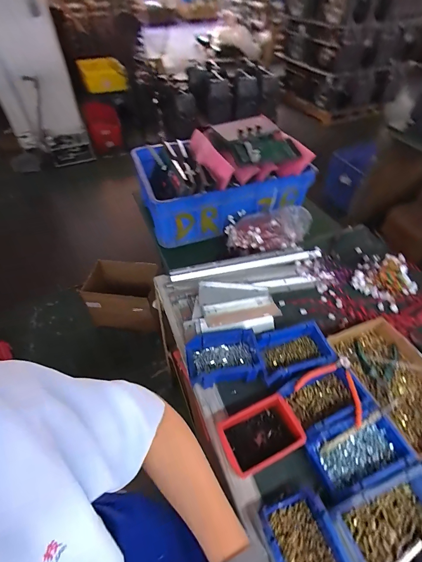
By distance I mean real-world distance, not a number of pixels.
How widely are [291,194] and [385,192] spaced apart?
145.2 centimetres

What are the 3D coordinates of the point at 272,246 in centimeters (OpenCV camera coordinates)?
(19.6, -11.1, 92.9)

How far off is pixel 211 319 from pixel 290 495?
36.8 cm

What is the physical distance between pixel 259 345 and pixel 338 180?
211.8 centimetres

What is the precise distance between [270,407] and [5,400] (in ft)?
1.760

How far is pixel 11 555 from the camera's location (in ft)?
0.555

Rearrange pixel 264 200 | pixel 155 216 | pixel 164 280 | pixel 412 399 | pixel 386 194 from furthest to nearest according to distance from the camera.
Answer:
1. pixel 386 194
2. pixel 264 200
3. pixel 155 216
4. pixel 164 280
5. pixel 412 399

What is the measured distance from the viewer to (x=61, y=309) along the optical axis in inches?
70.57

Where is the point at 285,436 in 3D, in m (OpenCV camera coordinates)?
(0.150, 0.313, 0.586)

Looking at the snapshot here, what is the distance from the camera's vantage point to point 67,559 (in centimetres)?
20.6

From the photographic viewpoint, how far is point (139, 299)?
57.05 inches

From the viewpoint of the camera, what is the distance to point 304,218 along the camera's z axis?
102.2cm

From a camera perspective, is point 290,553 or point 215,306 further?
point 215,306

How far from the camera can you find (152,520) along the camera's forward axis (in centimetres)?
45.8

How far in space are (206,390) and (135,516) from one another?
262 millimetres

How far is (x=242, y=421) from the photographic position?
1.903 ft

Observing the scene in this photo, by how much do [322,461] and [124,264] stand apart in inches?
51.03

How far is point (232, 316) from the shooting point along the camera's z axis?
2.303ft

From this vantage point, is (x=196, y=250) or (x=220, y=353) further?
(x=196, y=250)

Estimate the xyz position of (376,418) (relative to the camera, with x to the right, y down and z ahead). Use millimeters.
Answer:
(312, 260, 550)

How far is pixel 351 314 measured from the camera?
812 mm

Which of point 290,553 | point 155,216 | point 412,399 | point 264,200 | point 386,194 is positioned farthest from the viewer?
point 386,194

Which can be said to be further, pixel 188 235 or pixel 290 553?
pixel 188 235
